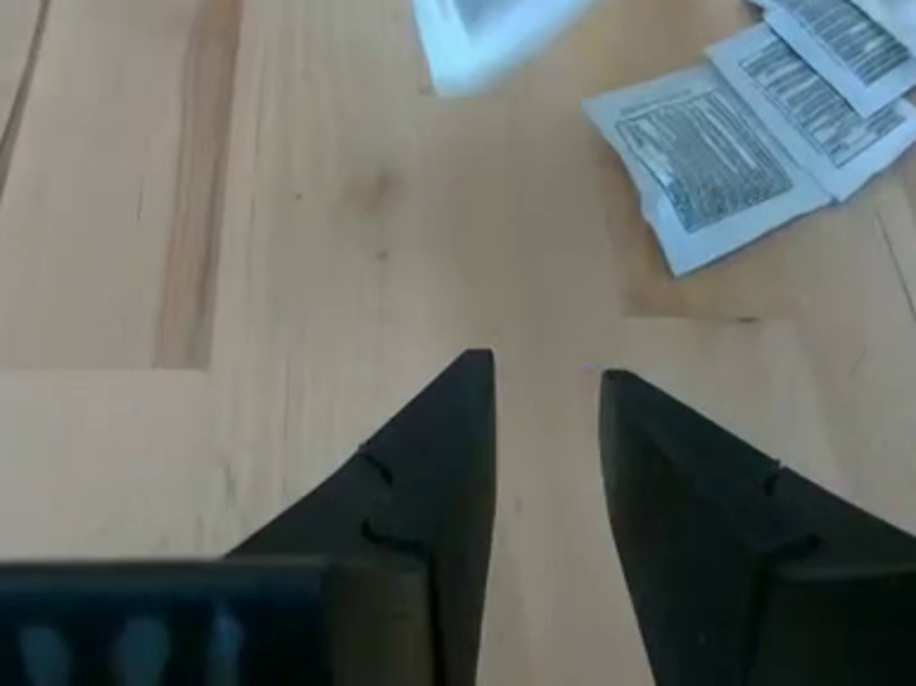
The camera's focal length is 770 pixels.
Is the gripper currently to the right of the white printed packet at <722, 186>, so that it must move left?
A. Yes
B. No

B

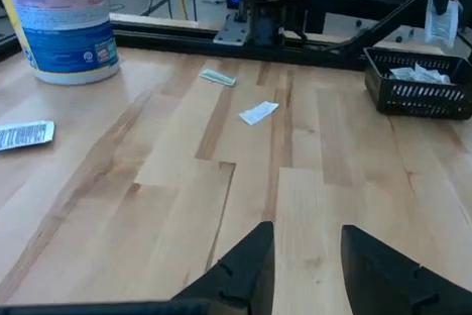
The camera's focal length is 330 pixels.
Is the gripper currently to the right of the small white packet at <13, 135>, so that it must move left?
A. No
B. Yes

B

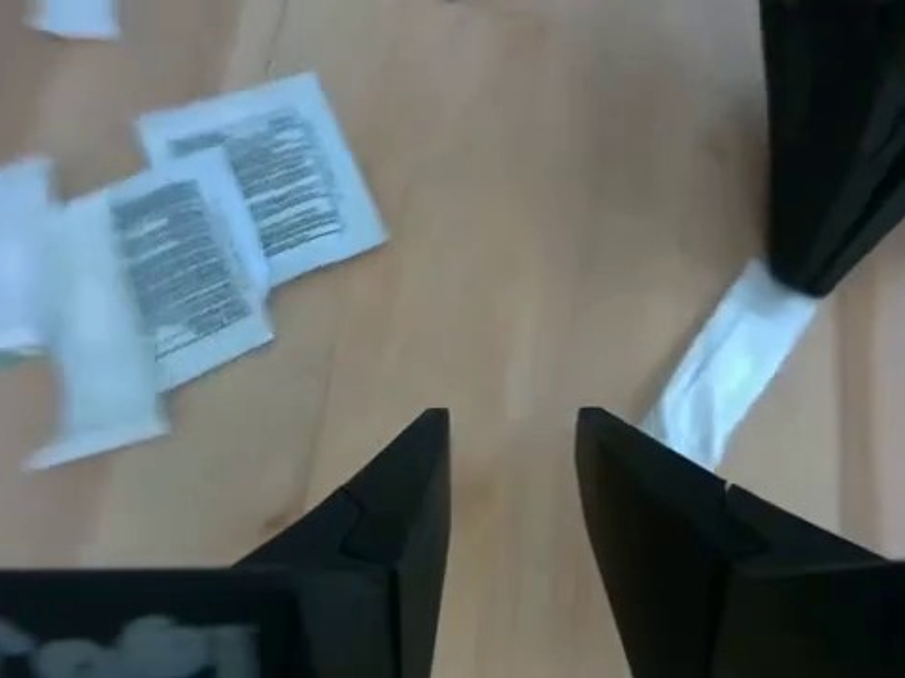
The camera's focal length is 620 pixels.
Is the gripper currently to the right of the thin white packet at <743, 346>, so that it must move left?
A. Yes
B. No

B

